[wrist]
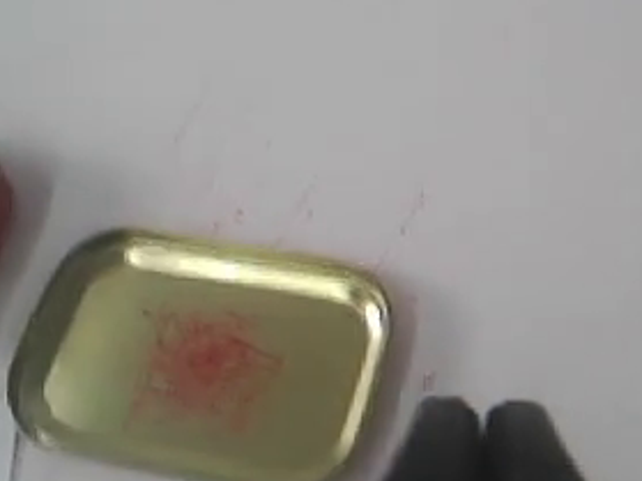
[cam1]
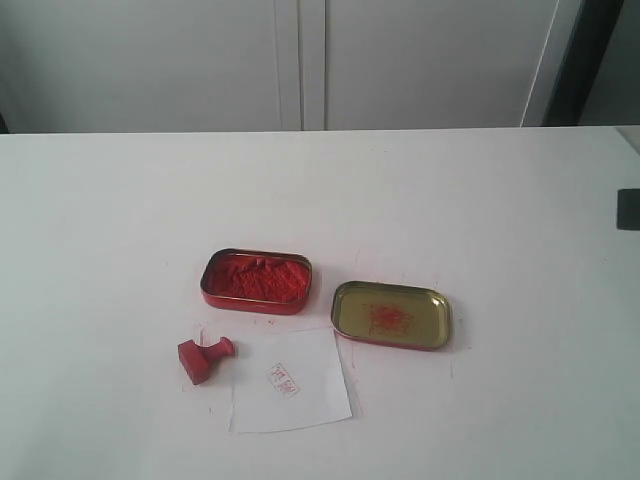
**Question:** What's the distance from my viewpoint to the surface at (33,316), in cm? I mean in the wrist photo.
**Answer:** Approximately 45.8 centimeters

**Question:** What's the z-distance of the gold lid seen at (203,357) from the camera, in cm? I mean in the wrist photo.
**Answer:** Approximately 43.8 centimeters

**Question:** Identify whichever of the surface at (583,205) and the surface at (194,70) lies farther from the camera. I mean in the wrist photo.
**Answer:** The surface at (194,70)

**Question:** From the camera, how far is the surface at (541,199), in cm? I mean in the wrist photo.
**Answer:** Approximately 44.2 centimeters

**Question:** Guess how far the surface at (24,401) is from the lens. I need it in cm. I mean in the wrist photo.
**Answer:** Approximately 44.1 centimeters

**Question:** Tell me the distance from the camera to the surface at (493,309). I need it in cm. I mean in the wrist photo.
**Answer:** Approximately 42.4 centimeters

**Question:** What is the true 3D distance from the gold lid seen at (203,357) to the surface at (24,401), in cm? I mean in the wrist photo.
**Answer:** Approximately 6.6 centimeters

